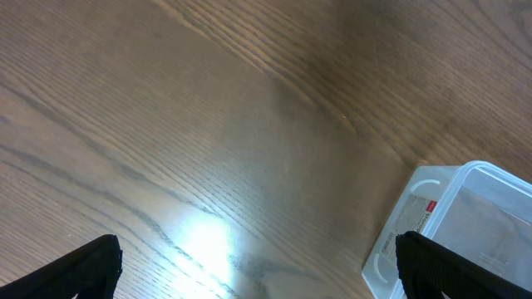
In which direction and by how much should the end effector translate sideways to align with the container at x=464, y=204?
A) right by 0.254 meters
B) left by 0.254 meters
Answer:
A
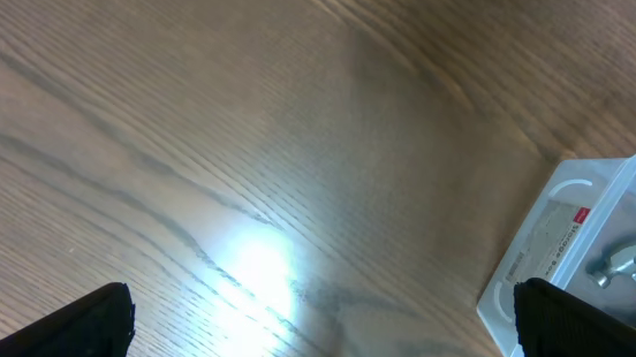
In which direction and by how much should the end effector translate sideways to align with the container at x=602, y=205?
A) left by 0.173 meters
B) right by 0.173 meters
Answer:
B
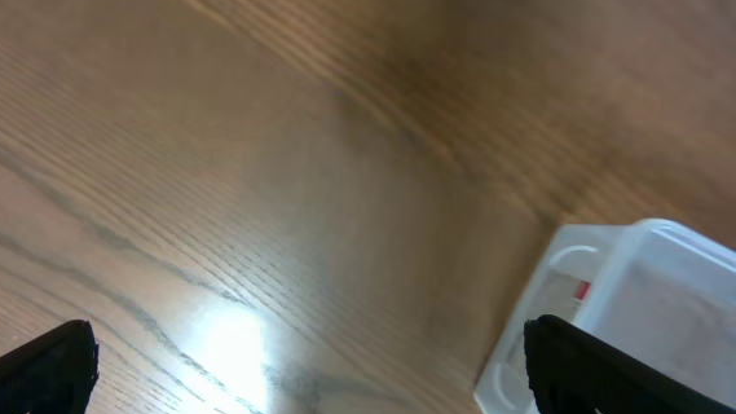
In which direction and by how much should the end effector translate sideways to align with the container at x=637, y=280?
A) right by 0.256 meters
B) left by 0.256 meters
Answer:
A
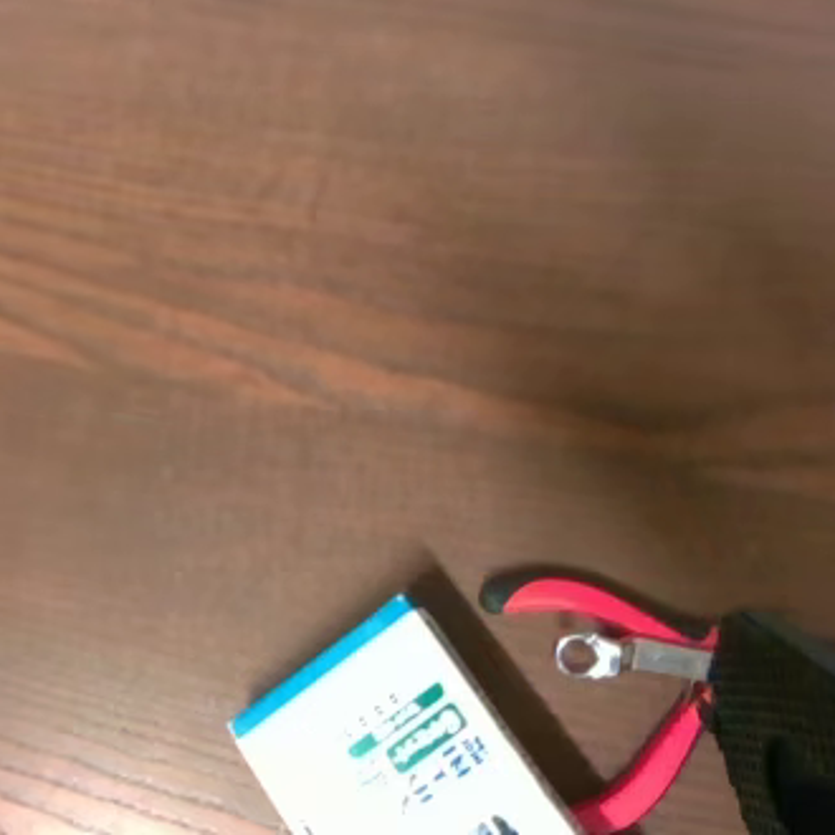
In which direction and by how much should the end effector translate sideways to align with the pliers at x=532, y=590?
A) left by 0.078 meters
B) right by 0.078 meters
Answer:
B
